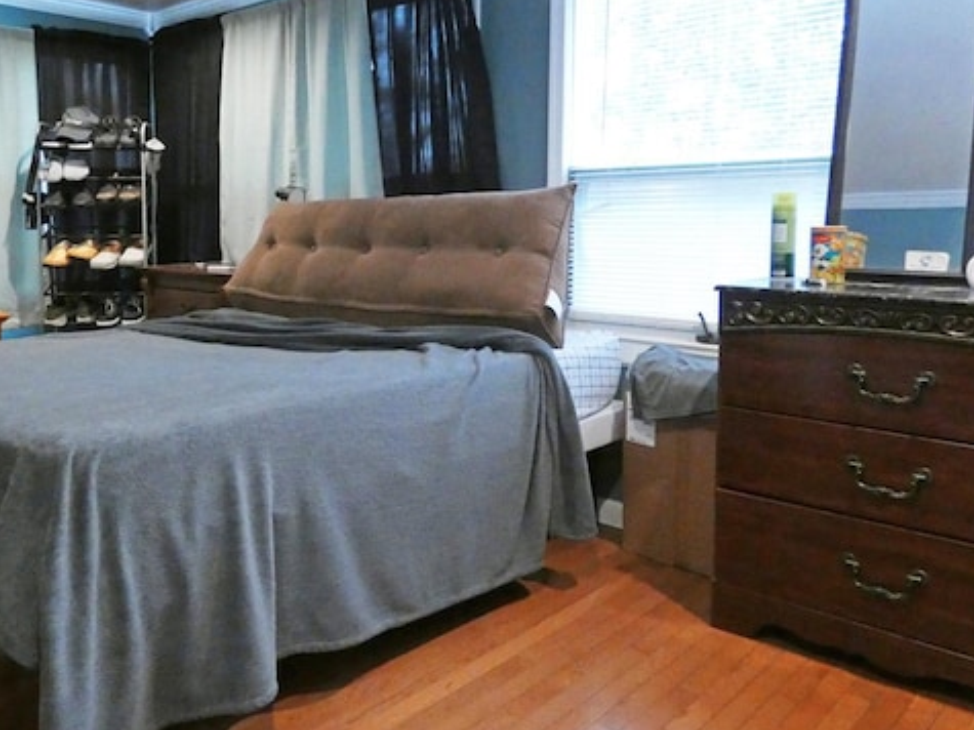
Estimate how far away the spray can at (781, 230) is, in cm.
216.2
